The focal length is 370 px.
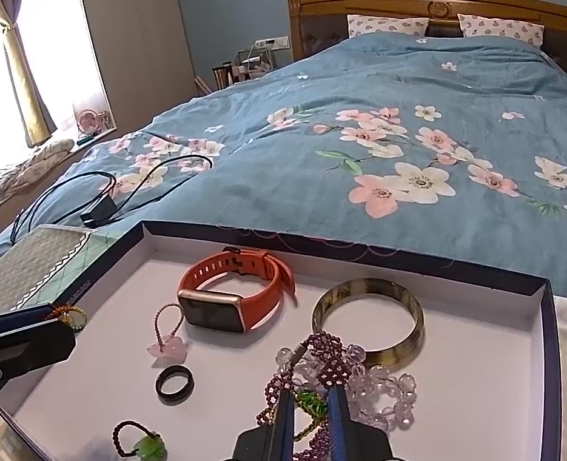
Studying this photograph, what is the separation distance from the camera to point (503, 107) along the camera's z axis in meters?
0.90

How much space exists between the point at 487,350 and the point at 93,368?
0.782ft

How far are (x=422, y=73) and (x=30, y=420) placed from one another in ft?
4.25

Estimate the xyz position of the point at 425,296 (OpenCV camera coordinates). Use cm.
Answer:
(8.3, 3.7, 20.5)

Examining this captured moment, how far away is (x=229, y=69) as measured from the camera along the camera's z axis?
2.34 meters

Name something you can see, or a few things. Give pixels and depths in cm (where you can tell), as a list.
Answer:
- white tray (489, 374): 15.8 cm
- green-beaded gold chain (311, 404)

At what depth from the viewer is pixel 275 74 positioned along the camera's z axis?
1.52m

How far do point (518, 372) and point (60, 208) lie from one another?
34.83 inches

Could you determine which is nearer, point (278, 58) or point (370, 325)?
point (370, 325)

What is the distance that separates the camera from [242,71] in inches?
92.37

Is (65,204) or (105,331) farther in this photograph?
(65,204)

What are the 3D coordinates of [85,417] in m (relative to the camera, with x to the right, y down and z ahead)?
(-0.119, 0.101, 0.175)

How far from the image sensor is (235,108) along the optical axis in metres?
1.13

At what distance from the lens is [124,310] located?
0.25 meters

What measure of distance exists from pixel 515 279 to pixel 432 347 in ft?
0.20

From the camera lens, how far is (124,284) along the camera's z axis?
0.28 metres

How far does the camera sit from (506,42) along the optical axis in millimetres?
1358

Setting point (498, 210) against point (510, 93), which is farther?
point (510, 93)
